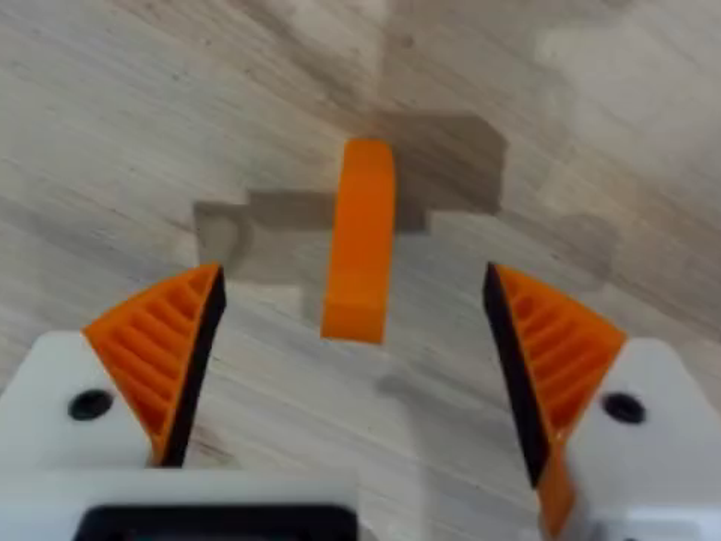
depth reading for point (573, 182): 0.24 metres
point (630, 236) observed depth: 0.25 metres
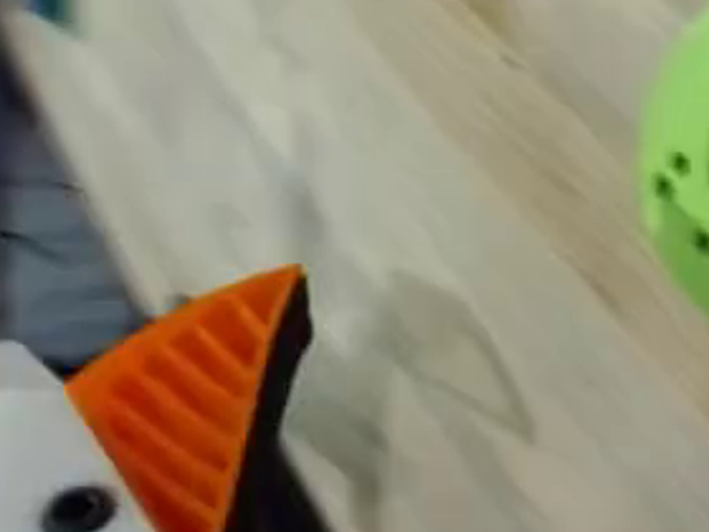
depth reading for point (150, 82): 0.62 metres
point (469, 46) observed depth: 0.34 metres
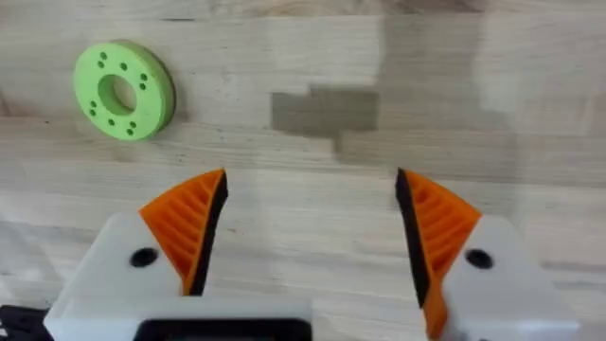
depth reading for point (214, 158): 0.34 metres
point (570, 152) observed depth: 0.29 metres
